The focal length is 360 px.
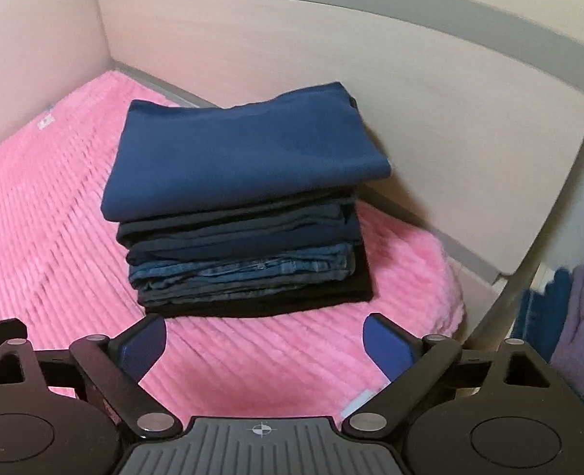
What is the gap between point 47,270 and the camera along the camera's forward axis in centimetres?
59.7

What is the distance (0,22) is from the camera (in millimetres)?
781

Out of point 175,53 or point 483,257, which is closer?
point 483,257

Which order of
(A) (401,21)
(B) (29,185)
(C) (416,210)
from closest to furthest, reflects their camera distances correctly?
(A) (401,21) < (C) (416,210) < (B) (29,185)

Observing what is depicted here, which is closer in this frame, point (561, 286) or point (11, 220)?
point (561, 286)

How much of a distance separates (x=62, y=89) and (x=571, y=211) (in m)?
1.577

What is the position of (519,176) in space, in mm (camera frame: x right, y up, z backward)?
(283, 73, -380)

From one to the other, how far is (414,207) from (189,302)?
0.372 meters

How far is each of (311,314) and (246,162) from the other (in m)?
0.228

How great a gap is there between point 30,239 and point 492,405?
2.816ft

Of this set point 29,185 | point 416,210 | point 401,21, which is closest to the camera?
point 401,21

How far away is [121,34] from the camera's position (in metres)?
1.036

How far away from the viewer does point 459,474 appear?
4.3 cm

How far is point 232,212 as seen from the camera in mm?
399

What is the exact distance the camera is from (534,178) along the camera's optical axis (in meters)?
0.364

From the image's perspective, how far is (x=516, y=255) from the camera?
1.448 ft

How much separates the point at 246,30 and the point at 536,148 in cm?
53.3

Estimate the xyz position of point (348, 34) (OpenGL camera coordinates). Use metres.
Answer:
(0.084, 0.285, -0.449)

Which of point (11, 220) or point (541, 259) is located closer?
point (541, 259)

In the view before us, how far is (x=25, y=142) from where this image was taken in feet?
3.107

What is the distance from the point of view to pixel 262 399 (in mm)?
428

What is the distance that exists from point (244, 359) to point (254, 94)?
1.720 ft

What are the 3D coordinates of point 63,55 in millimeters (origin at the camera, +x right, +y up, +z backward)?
(-859, 694, -1048)
